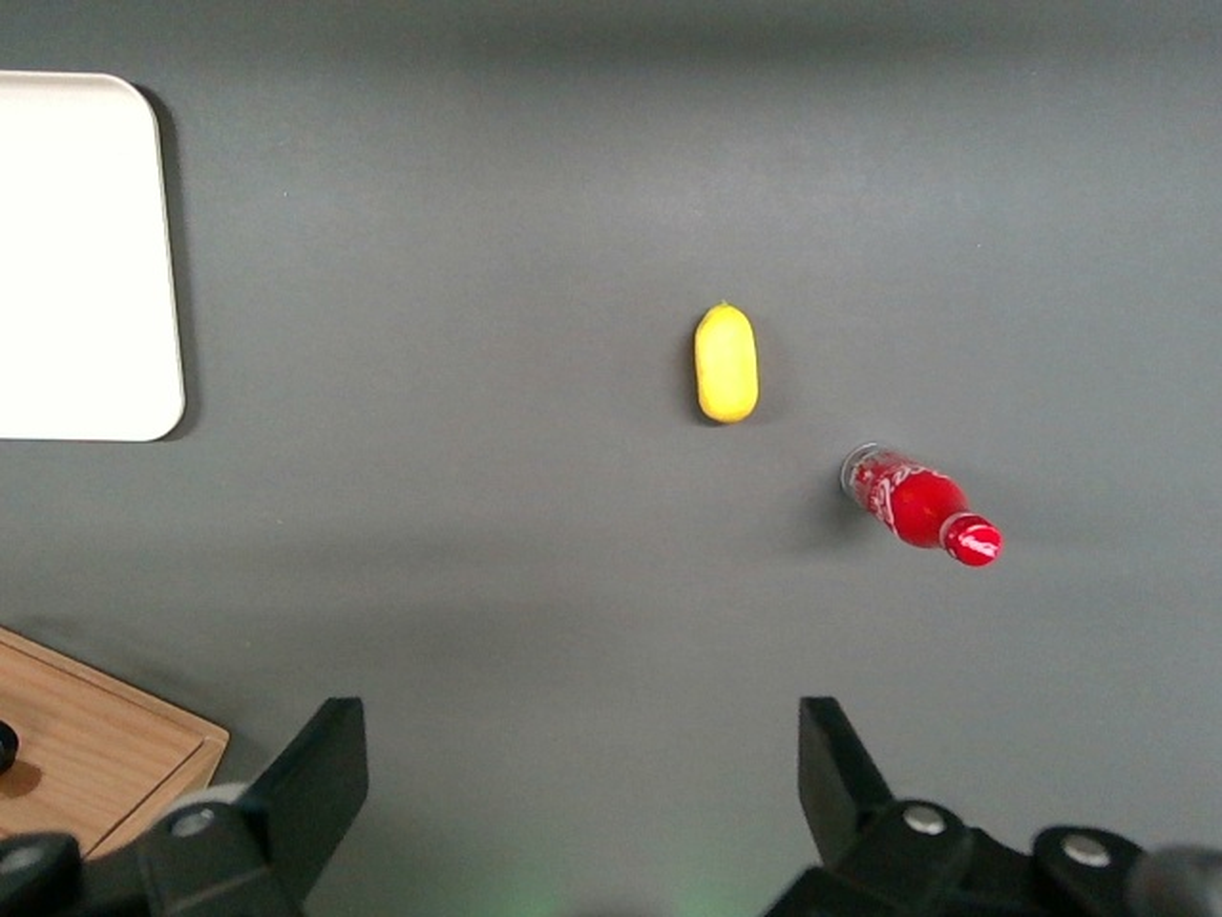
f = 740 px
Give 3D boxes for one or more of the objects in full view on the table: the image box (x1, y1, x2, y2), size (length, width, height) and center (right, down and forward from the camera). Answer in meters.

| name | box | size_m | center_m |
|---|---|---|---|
| red soda bottle | [842, 443, 1002, 567] | [0.046, 0.032, 0.196] | [0.196, 0.023, 0.491] |
| yellow fruit | [695, 302, 758, 424] | [0.086, 0.042, 0.044] | [0.085, -0.072, 0.549] |

